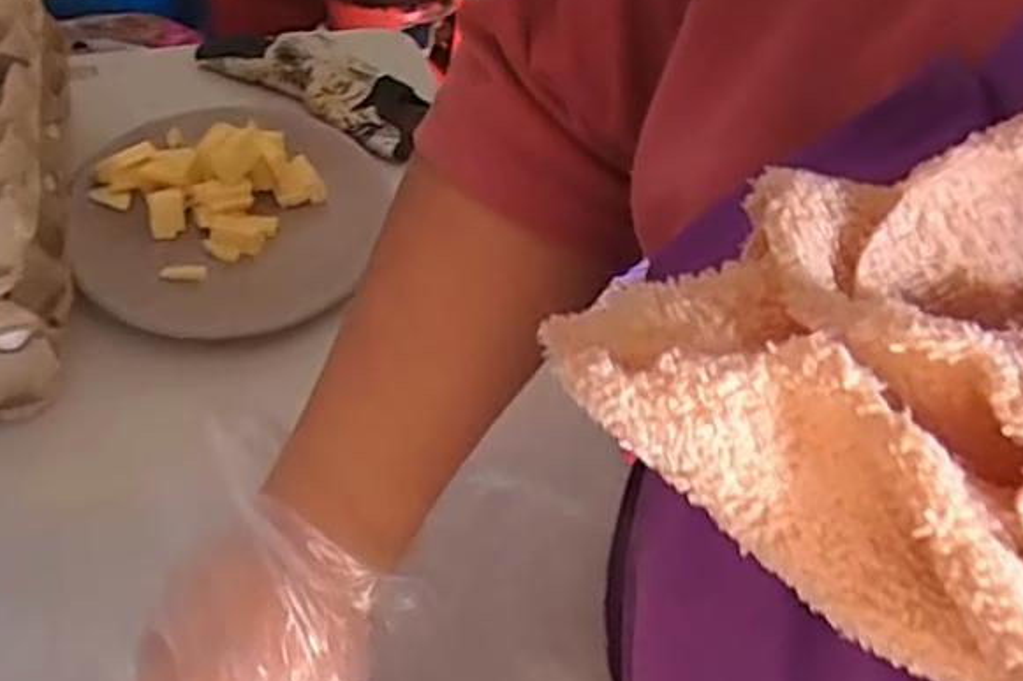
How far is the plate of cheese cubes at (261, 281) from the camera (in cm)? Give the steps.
Opposite edges: (67, 224), (383, 224)
Actual size ≈ 20.3 cm
Size in pixels = 383 − 67 = 316 px
Focal length ≈ 980 px
Depth = focal length × actual size ÷ size in pixels = 980 × 20.3 ÷ 316 = 63.0 cm
